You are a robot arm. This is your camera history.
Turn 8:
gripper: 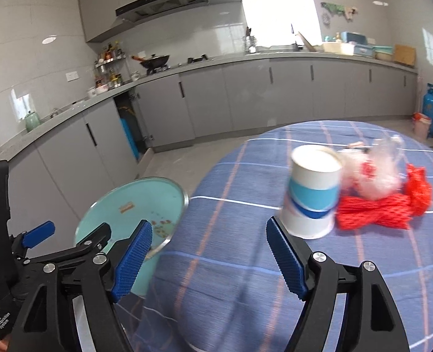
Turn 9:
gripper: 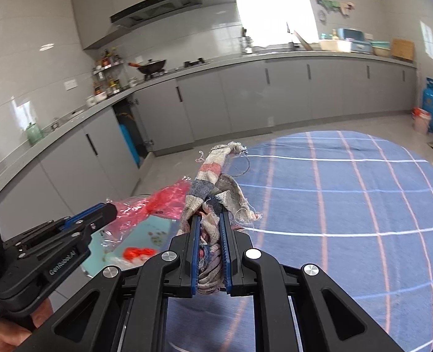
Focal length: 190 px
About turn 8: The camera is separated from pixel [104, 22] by 1.26 metres.
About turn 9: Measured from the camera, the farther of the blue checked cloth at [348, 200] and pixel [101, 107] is pixel [101, 107].
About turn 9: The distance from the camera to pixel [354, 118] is 1.70 metres.
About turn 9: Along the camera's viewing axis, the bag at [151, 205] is 0.18 metres out.
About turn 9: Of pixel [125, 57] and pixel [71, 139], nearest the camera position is pixel [71, 139].
